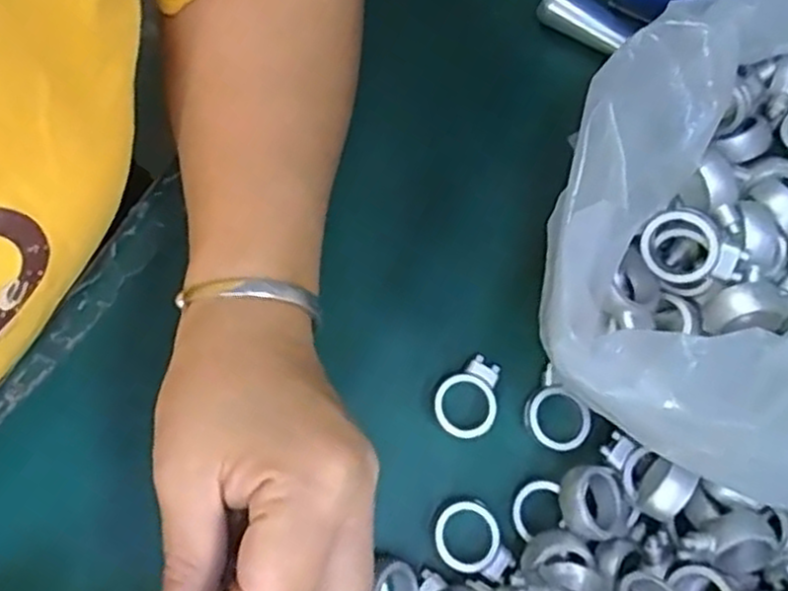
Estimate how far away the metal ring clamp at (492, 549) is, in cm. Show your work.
Endpoints: (436, 552), (509, 552)
Real size ~ 2.8 cm
Apparent size = 509 - 436 = 73 px
Focal length ~ 730 px
Depth = focal length * real size / apparent size = 730 * 2.8 / 73 = 28.0 cm
